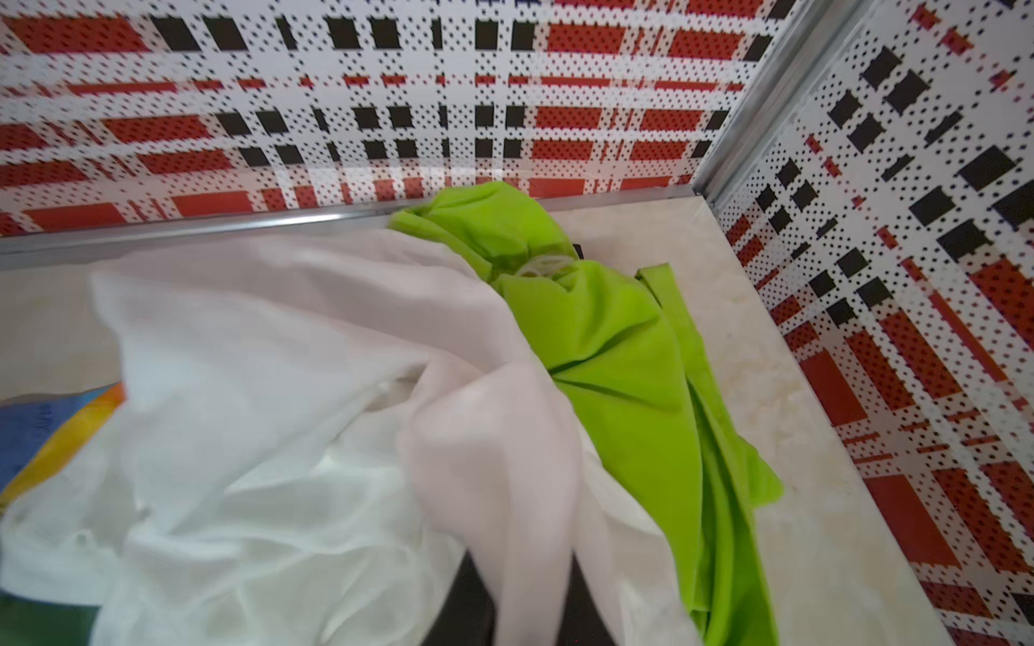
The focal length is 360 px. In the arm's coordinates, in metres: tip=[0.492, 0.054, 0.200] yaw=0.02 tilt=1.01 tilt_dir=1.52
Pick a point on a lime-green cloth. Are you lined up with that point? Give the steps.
Lime-green cloth: at (615, 346)
Where the gripper would land if it went straight down: (487, 537)
Offset right in the image ≈ 0.064 m
Offset up in the image ≈ 0.086 m
Image right, in the arm's axes = (cos(yaw), sin(yaw)) = (cos(0.02), sin(0.02)) = (1.000, 0.020)
Image up, in the arm's axes = (-sin(yaw), cos(yaw)) = (-0.020, 1.000)
Move = offset right × image right + offset up × image up = 0.064 × (1.000, 0.020) + 0.086 × (-0.020, 1.000) = (0.062, 0.087) m
Target = tip + move = (0.492, 0.054) + (0.062, 0.087) = (0.554, 0.141) m
Length of the move = √(0.062² + 0.087²) = 0.107 m
Lined up (within 0.02 m)? 0.107 ≥ 0.02, so no
